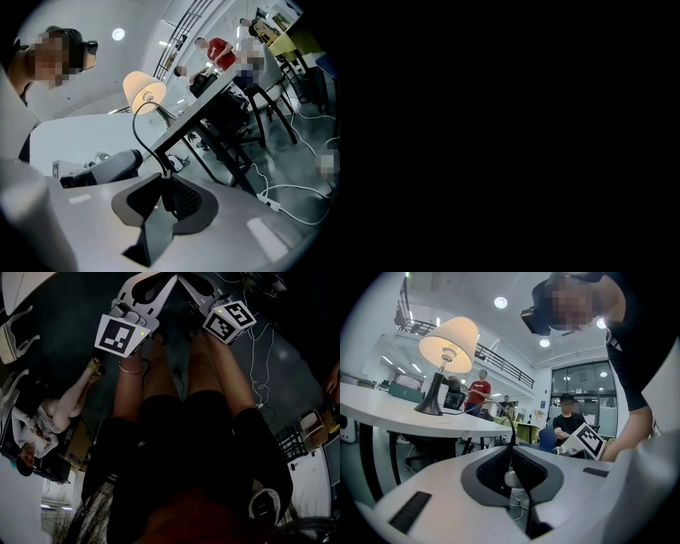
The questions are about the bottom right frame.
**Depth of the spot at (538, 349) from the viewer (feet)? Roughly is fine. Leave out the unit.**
13

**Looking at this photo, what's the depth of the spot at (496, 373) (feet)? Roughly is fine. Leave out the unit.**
11

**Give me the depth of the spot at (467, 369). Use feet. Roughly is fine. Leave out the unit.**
1

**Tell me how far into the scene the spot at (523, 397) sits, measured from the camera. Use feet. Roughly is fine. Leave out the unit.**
18

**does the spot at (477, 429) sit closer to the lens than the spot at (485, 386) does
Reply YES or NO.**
YES.

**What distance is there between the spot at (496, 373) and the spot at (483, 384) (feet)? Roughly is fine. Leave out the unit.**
7

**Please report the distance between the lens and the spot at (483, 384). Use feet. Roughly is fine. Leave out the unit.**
6

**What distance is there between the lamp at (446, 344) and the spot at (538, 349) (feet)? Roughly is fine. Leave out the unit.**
18

